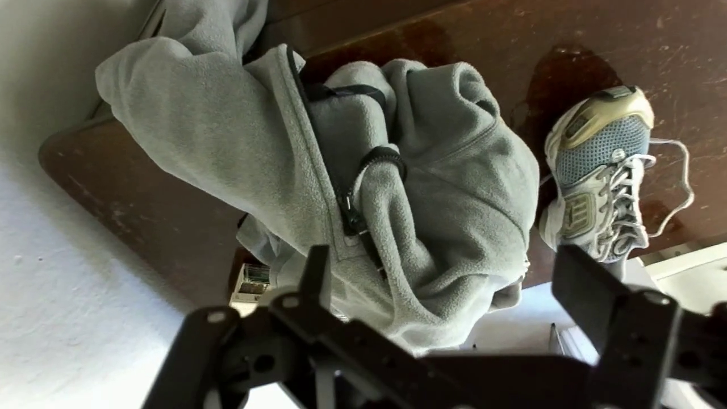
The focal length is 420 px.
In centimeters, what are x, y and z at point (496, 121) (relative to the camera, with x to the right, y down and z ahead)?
(10.2, -6.7, 32.7)

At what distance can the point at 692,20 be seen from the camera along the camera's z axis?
38.8cm

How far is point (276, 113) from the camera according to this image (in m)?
0.281

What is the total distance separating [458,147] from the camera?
32.4 centimetres

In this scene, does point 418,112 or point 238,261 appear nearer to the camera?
point 418,112

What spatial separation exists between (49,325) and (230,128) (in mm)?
318

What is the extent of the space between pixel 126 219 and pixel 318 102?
286 mm

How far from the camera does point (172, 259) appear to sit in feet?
1.649

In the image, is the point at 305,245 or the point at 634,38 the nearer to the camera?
the point at 305,245

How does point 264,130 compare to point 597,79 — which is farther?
point 597,79

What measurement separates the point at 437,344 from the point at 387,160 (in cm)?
12.5

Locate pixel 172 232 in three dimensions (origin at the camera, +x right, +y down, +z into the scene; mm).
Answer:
(-219, 29, 472)

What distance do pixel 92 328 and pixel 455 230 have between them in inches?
16.81

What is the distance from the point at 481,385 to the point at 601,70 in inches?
16.57

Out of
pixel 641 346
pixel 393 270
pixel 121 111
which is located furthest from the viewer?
pixel 121 111

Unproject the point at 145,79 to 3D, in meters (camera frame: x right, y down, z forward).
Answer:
(-0.162, -0.094, 0.307)

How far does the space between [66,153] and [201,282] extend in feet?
0.729

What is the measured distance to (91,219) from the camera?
0.464m

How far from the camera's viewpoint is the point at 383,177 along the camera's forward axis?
0.269 metres

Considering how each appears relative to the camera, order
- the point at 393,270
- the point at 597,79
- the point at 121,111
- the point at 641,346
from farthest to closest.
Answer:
the point at 597,79 → the point at 121,111 → the point at 393,270 → the point at 641,346

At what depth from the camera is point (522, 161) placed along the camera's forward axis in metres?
0.330

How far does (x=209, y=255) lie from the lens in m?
0.507

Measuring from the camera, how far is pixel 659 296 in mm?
116
